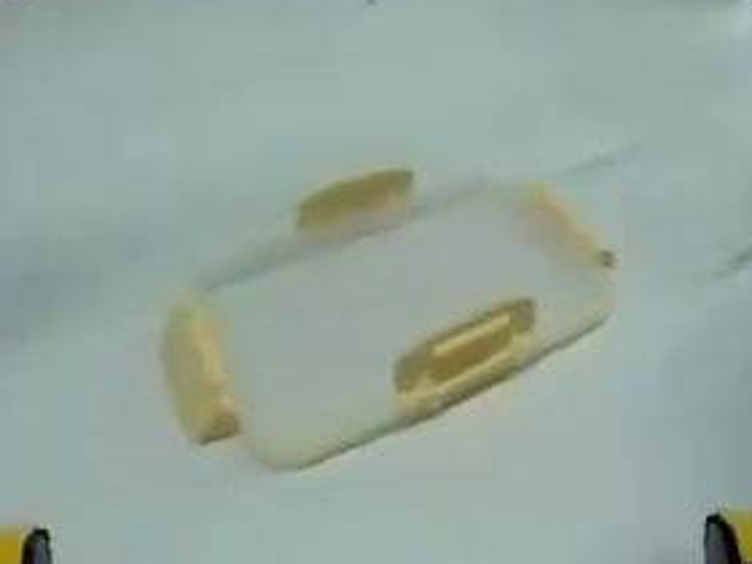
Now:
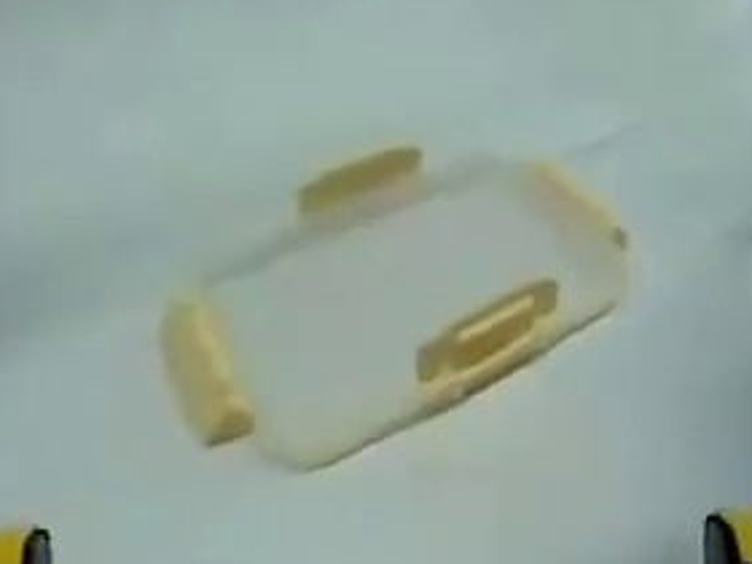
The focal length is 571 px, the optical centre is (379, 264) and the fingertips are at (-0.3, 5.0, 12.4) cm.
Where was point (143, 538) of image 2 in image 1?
[134, 532]
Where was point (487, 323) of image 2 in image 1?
[463, 338]
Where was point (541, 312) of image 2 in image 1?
[518, 330]
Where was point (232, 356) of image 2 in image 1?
[226, 360]
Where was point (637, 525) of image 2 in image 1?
[624, 540]
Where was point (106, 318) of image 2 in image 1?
[109, 322]
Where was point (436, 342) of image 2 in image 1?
[413, 355]
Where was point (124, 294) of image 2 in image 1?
[127, 298]
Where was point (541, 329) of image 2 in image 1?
[519, 345]
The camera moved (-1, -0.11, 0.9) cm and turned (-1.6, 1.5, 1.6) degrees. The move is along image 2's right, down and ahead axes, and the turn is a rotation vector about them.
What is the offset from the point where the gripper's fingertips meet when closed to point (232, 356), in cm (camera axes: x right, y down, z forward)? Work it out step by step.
Match in image 1: (226, 360)
Lens distortion: small
Without the rotation = (226, 360) rotated by (1.6, -1.5, -1.6) degrees = (213, 349)
Parallax in x = 213 - 232 = -19 px
Pixels from centre = 213 - 379 = -166 px
Depth = (focal length × move right - pixels from centre × move ahead) / parallax = (571 × (-1) - (-166) × 0.9) / (-19) = (-571 - (-149.4)) / (-19) = -421.6 / (-19) = 22.2 cm
Right of the camera ≈ -5.9 cm
Down from the camera ≈ 3.7 cm
Offset = (right, down, depth) - fingertips = (-5.9, 3.7, 22.2) - (-0.3, 5.0, 12.4) = (-5.6, -1.3, 9.8) cm
Between the fingers? no
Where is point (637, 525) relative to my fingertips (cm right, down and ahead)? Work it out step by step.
Match in image 1: (624, 540)
Lens distortion: too large to triangulate
Depth ≈ 16.6 cm
Right of the camera ≈ 8.8 cm
Down from the camera ≈ 8.9 cm
Offset = (right, down, depth) - fingertips = (8.8, 8.9, 16.6) - (-0.3, 5.0, 12.4) = (9.1, 3.9, 4.2) cm
Between the fingers? no
